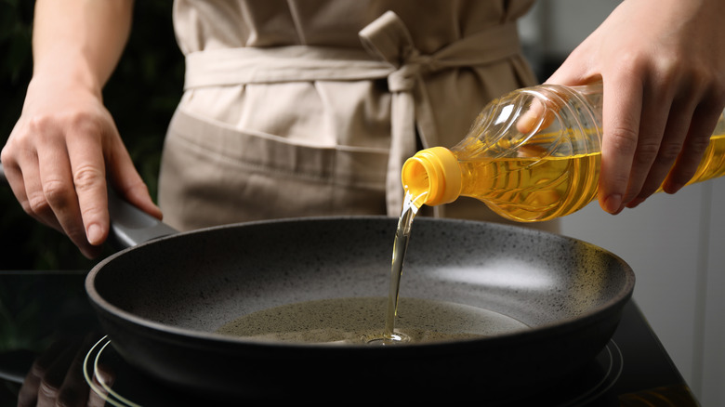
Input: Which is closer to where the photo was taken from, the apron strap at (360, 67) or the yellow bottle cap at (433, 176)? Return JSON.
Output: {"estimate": "yellow bottle cap"}
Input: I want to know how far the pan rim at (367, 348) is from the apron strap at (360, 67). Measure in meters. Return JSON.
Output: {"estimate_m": 0.356}
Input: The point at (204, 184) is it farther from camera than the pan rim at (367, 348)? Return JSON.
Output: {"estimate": true}
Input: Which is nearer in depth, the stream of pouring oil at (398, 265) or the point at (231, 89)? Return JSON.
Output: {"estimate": "stream of pouring oil at (398, 265)"}
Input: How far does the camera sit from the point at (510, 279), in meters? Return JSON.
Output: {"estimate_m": 0.687}
